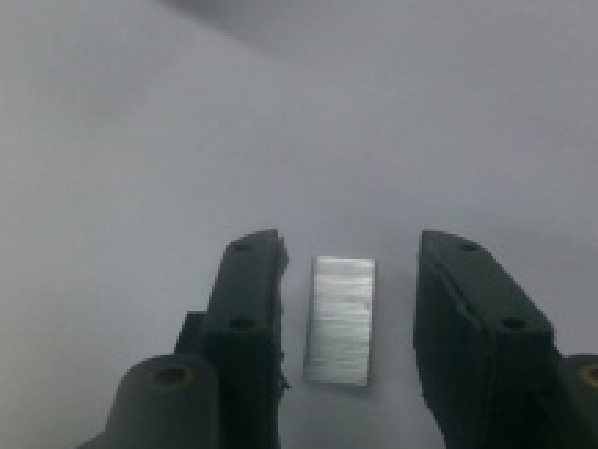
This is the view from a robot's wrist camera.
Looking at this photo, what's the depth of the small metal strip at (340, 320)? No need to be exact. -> 0.11 m
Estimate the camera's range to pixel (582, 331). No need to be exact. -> 0.11 m
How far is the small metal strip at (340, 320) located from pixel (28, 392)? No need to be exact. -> 0.07 m
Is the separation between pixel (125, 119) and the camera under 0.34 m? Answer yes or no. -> Yes
